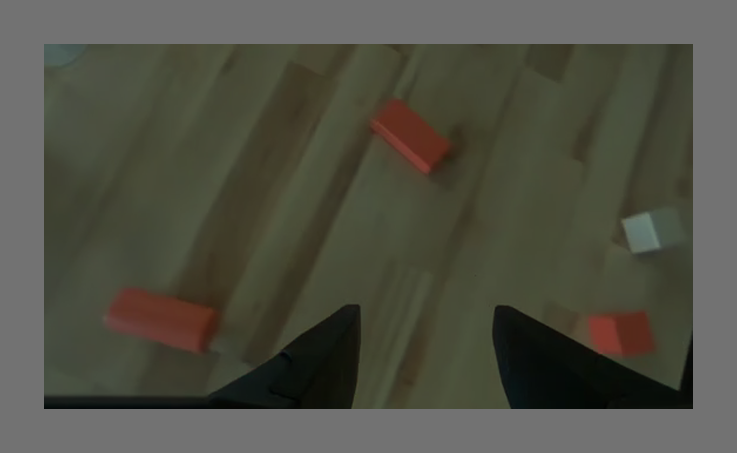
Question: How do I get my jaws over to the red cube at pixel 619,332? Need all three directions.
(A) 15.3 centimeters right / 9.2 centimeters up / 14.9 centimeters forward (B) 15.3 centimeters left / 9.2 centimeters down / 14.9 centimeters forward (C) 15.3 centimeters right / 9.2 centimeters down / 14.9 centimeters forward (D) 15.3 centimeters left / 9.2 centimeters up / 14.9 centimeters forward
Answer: (C) 15.3 centimeters right / 9.2 centimeters down / 14.9 centimeters forward

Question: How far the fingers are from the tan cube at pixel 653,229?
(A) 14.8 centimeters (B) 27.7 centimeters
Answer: (B) 27.7 centimeters

